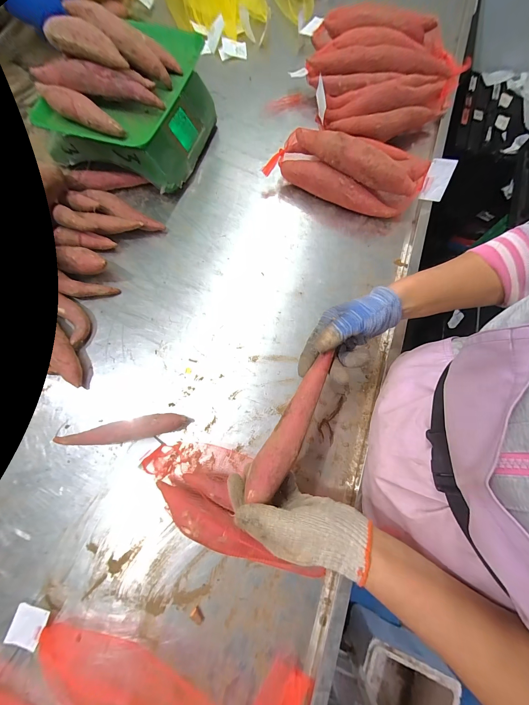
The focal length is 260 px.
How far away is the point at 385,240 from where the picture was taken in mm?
497

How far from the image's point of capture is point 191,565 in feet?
1.170

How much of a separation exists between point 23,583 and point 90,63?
2.405ft

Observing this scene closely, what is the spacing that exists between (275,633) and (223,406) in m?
0.296

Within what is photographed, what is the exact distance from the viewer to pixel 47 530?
36.3 centimetres

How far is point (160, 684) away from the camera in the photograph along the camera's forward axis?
318mm

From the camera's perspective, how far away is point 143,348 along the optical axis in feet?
1.442

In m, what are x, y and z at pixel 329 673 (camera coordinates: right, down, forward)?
(0.077, 0.383, 0.312)

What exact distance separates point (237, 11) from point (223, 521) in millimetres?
1003

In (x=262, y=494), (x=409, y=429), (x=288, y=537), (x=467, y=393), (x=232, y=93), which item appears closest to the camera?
(x=467, y=393)

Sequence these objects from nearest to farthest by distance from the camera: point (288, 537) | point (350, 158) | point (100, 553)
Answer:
point (288, 537) → point (100, 553) → point (350, 158)

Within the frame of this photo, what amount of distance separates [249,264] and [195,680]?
58.9 cm

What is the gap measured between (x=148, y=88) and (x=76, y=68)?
0.099m

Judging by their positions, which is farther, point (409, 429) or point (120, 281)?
point (120, 281)

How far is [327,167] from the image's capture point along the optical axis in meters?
0.469

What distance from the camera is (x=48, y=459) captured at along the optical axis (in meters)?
0.389

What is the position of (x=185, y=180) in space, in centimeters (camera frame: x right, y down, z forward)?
(-15.3, -33.0, 50.4)

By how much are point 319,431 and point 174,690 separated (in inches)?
14.04

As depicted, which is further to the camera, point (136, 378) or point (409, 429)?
point (136, 378)

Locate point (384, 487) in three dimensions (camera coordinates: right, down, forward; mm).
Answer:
(132, 149, 289)

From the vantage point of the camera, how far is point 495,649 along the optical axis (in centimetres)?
19.2

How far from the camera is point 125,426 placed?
0.379m

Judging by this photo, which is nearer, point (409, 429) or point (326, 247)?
point (409, 429)
